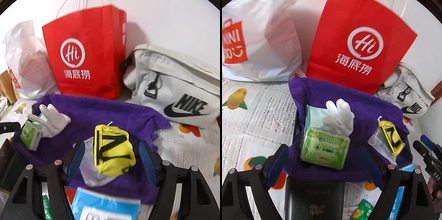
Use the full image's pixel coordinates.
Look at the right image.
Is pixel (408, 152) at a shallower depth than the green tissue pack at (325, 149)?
no

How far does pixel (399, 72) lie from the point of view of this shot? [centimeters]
28 centimeters

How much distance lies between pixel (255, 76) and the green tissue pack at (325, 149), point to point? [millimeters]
215 millimeters

